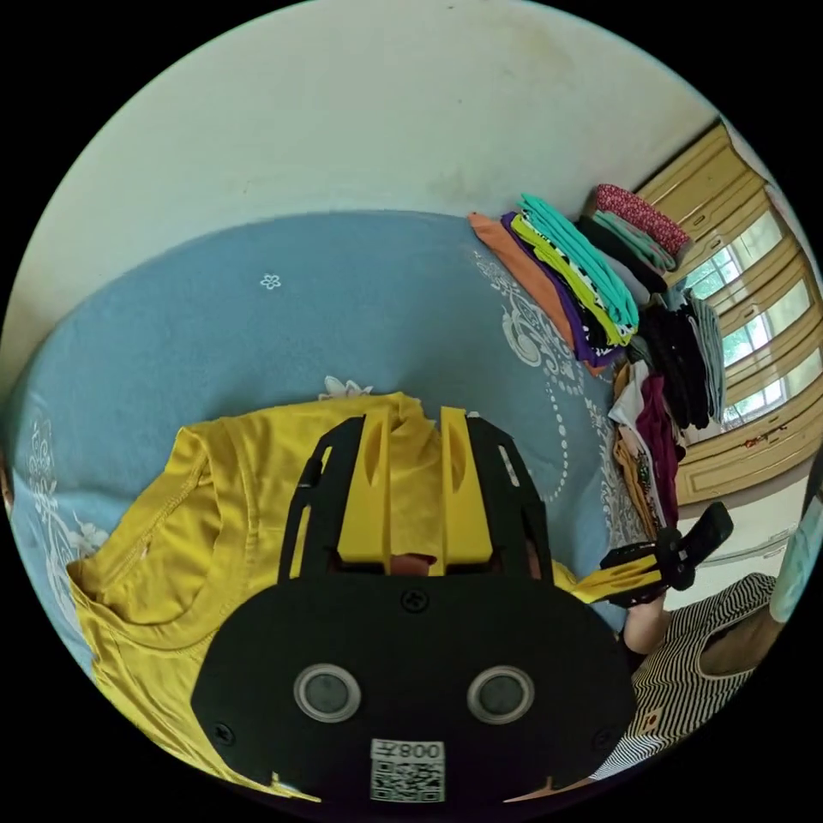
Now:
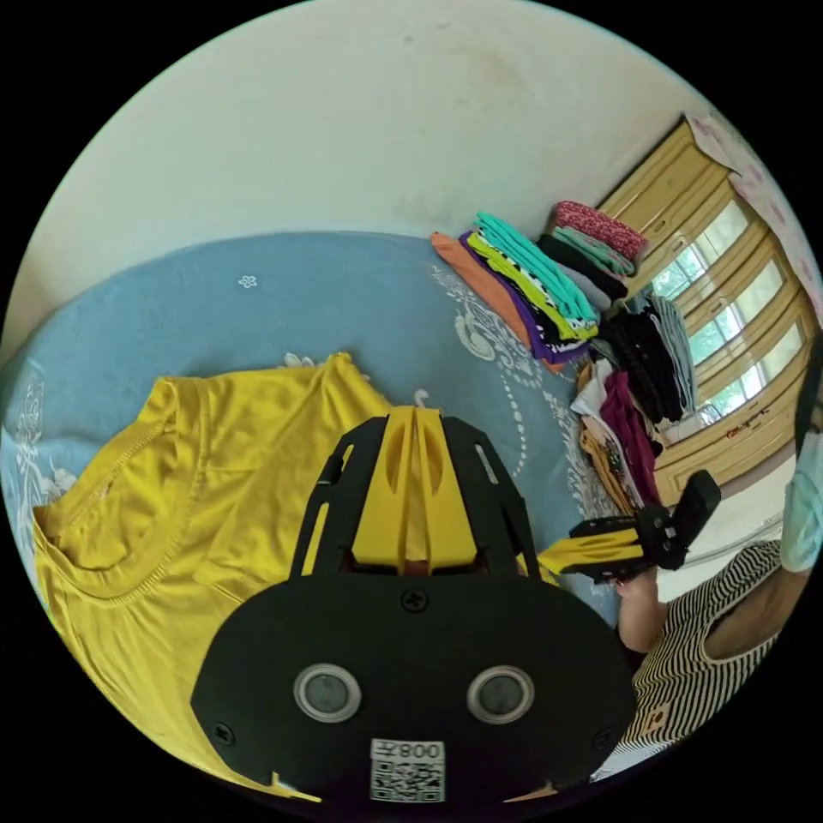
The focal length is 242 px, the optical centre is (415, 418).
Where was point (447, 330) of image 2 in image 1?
[495, 332]
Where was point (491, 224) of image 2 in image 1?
[537, 207]
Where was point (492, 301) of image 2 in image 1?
[537, 294]
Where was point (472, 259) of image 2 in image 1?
[517, 246]
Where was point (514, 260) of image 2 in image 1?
[563, 250]
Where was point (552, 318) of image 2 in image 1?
[600, 320]
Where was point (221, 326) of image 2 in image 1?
[244, 344]
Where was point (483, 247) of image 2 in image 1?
[529, 233]
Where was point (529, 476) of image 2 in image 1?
[568, 493]
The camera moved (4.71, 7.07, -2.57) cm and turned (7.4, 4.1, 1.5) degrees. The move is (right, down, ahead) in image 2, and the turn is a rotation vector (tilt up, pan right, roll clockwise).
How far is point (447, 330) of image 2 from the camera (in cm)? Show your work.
Same point in image 1: (495, 332)
Lens distortion: small
Corrected for the turn = (495, 332) rotated by (-7.4, -4.1, -1.5) degrees = (472, 365)
Parallax in y = 365 - 330 = 35 px
Pixels from centre = 365 - 418 = -53 px
Depth = (focal length * move down - pixels from centre * move ahead) / parallax = (242 * 7.07 - (-53) * (-2.57)) / 35 = (1710.94 - 136.21) / 35 = 1574.73 / 35 = 45.0 cm
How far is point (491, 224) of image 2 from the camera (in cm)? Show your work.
Same point in image 1: (537, 207)
Lens distortion: too large to triangulate
Depth by eye ~ 51.8 cm
